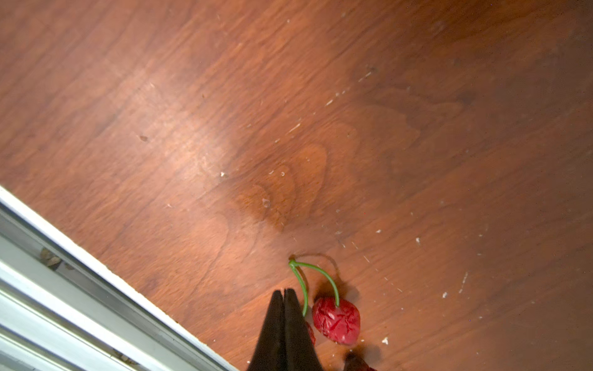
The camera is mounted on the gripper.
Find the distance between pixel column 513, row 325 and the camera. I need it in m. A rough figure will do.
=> 0.19 m.
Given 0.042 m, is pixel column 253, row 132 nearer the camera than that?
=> No.
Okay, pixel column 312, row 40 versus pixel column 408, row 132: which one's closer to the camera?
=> Pixel column 312, row 40.
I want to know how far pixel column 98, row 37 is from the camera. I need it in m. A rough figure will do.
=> 0.08 m.
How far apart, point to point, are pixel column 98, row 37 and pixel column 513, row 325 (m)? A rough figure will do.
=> 0.32 m.
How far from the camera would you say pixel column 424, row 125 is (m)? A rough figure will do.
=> 0.11 m.
